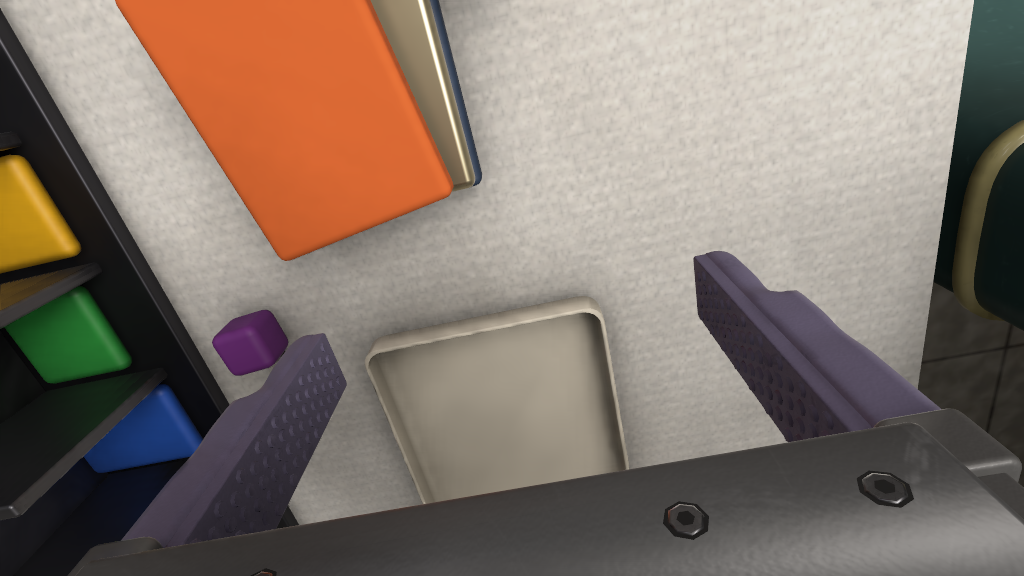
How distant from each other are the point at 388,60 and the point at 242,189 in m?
0.101

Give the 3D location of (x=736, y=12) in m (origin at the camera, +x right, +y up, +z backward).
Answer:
(0.119, 0.146, -0.267)

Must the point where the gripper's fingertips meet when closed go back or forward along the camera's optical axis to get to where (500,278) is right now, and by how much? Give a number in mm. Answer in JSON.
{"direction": "forward", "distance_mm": 180}

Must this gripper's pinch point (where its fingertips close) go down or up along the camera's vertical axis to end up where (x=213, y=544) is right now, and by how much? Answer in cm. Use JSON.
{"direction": "down", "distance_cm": 2.4}

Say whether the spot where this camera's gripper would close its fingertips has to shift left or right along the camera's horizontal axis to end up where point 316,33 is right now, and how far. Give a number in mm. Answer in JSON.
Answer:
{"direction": "left", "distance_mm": 88}

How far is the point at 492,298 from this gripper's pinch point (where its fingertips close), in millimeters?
186

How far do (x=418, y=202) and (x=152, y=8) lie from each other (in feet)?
0.466

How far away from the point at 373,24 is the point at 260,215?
0.370 feet

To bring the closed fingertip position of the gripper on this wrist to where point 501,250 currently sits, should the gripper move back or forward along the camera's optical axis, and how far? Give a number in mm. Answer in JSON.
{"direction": "forward", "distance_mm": 171}

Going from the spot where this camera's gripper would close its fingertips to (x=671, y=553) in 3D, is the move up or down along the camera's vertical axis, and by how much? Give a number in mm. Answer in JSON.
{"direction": "down", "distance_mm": 17}

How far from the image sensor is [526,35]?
10.66 inches

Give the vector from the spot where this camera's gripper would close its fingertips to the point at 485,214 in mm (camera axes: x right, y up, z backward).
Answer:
(-16, 57, -161)

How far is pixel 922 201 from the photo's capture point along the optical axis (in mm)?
311

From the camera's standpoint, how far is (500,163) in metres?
0.300

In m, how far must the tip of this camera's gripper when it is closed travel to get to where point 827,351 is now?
0.084

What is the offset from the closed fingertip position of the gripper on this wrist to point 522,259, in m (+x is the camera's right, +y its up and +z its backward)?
(0.007, 0.029, -0.174)

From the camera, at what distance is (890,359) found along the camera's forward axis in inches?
14.18

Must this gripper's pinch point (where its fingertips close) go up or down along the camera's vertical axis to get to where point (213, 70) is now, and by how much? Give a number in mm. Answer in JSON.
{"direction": "up", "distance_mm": 112}

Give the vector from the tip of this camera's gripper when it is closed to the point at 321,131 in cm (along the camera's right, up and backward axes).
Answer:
(-9.3, 8.7, -9.4)

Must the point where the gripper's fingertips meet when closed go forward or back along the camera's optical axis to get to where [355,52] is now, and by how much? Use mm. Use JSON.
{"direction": "forward", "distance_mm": 79}
